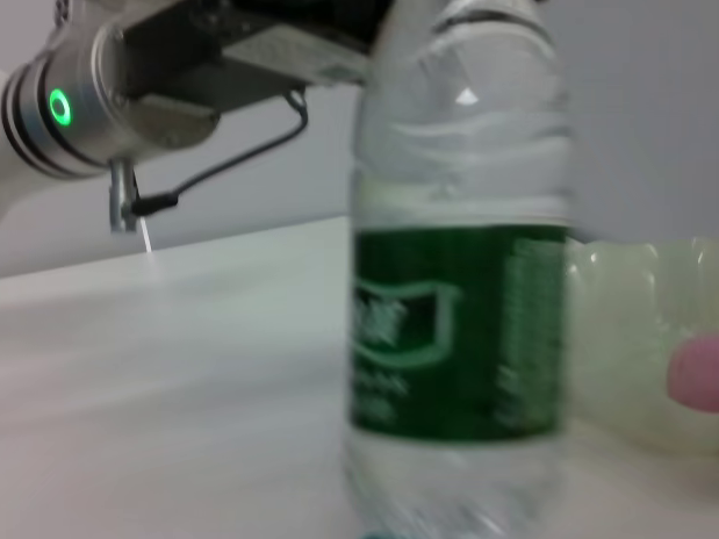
Give me the depth of the pink peach located at x=703, y=371. Answer in a sentence. Relative to the camera, the pink peach located at x=703, y=371 sits at a depth of 36.3 centimetres.
What's the depth to pixel x=633, y=188? Tell me briefly. The distance from the camera to pixel x=633, y=188 is 59.6 centimetres.
Estimate the true distance between the pink peach located at x=703, y=371 and pixel x=142, y=512. Answer in a sentence. Measured point to point, the pink peach located at x=703, y=371 and pixel x=142, y=512 are 29.3 centimetres apart.
Where along the depth axis is pixel x=206, y=508, counting from the camera? Tell me briefly. The photo places pixel x=206, y=508 at a depth of 35.4 centimetres.
Identify the one closer to the camera: pixel x=574, y=317 or pixel x=640, y=69. Answer in a sentence. In the comparison between pixel x=574, y=317 and pixel x=640, y=69, the closer to the camera is pixel x=574, y=317.
